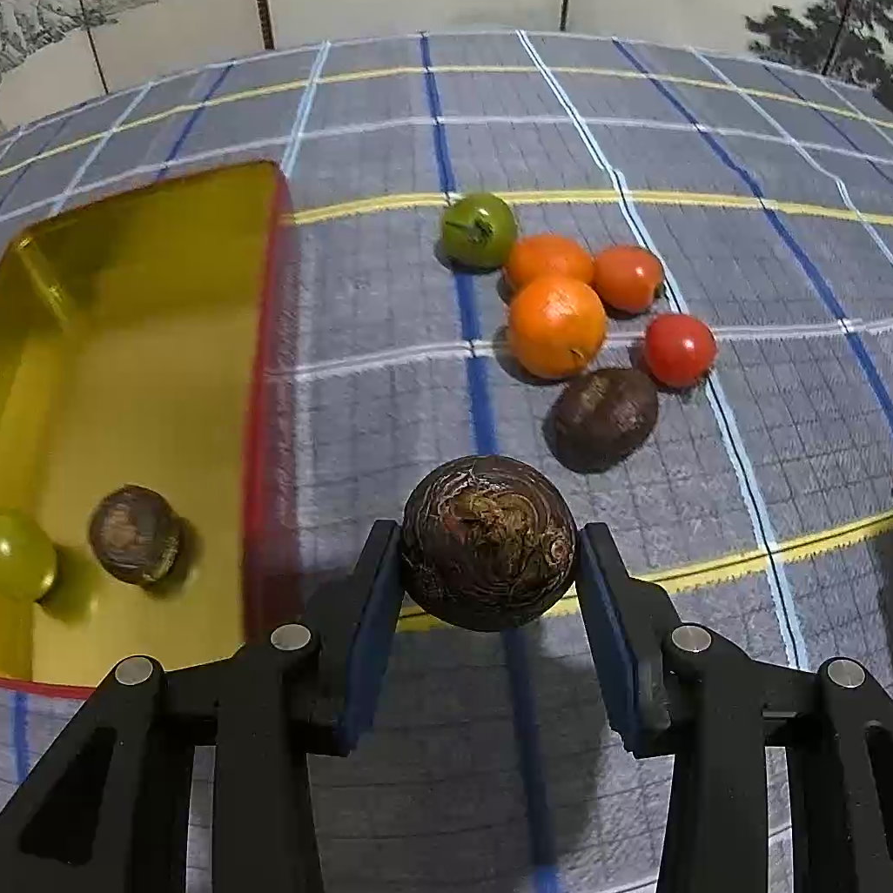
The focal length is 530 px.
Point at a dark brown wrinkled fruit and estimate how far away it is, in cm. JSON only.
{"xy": [488, 540], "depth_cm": 10.3}
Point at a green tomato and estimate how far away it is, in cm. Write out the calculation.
Pixel: (480, 227)
Opposite edges: (479, 192), (479, 273)
Apparent size = 273 − 192 = 81 px
Physical size ≈ 3.9 cm
Depth = focal length × physical size ÷ apparent size = 530 × 3.9 ÷ 81 = 25.5 cm
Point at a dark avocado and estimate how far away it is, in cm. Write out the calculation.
Pixel: (604, 414)
Opposite edges: (550, 420), (656, 420)
Apparent size = 656 − 550 = 106 px
Physical size ≈ 3.9 cm
Depth = focal length × physical size ÷ apparent size = 530 × 3.9 ÷ 106 = 19.5 cm
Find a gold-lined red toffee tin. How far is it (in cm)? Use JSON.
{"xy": [138, 295], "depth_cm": 24.2}
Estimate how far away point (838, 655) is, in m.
0.15
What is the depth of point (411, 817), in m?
0.13
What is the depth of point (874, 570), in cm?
17.3
